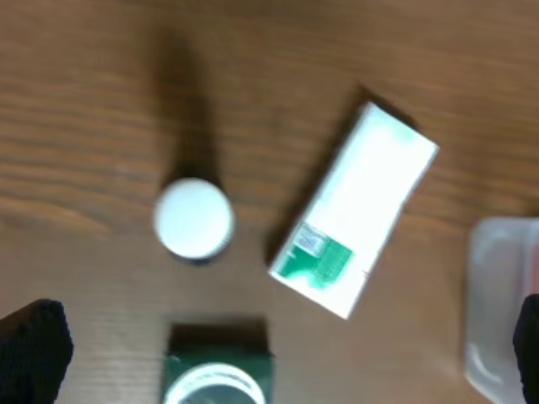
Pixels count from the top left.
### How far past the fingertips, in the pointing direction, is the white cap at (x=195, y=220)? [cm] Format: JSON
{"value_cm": 7.8}

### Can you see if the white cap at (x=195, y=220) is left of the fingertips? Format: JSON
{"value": true}

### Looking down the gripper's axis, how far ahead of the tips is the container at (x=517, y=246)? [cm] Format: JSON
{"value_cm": 14.3}

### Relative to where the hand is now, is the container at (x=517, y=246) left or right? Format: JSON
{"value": "right"}

